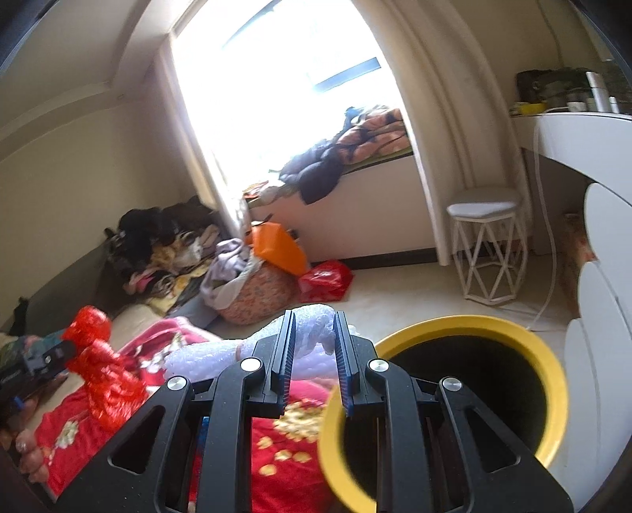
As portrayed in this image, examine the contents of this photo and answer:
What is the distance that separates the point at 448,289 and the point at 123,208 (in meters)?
2.85

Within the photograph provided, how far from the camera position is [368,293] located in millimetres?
1381

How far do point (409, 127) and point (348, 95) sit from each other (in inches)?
46.62

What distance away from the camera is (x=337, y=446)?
0.19 m

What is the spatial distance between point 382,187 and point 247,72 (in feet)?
6.65

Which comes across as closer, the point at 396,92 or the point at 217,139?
the point at 396,92

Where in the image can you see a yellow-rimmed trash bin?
(553,374)

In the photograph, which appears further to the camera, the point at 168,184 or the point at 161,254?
the point at 168,184

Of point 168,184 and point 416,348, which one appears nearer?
point 416,348

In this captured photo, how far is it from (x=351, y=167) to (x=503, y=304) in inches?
41.95

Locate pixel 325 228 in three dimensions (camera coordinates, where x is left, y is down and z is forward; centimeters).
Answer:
(-7.2, -20.3, 162.8)

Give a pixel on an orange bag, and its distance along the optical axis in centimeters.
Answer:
[279,246], 155.0 centimeters

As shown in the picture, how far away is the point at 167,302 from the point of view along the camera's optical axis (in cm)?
149.6

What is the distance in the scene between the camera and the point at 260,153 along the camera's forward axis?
7.081ft

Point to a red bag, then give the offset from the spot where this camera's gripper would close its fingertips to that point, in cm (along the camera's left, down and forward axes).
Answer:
(326,278), offset (-7.5, 8.7, 137.5)

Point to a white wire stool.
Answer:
(488,251)

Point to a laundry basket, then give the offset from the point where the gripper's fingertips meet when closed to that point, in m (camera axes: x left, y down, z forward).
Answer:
[256, 296], offset (0.367, 0.203, 1.351)

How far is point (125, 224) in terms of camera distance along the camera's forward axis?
1470 millimetres

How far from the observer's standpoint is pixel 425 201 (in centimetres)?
119.2

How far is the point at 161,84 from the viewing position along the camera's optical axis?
4.730 ft

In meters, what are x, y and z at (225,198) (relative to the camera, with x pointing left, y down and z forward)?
(0.698, -0.476, 1.778)

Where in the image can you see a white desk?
[584,134]

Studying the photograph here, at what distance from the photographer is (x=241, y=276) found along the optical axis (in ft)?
4.72
